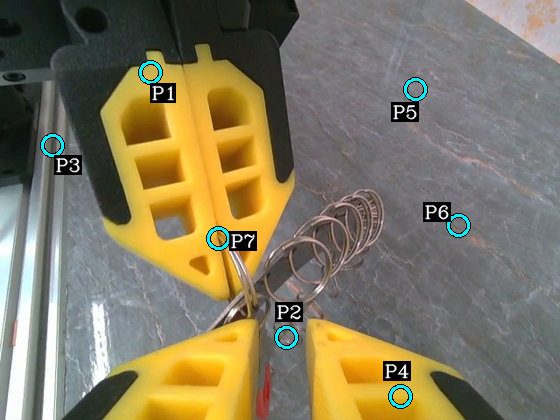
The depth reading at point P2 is 26.0 cm.
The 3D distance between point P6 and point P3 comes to 43.6 cm.
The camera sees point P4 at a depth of 5.8 cm.
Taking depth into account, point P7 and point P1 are 4.4 cm apart.
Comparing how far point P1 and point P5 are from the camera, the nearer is point P1.
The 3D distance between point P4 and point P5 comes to 48.0 cm.
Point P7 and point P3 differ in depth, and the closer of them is point P7.
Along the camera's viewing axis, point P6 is 33.2 cm out.
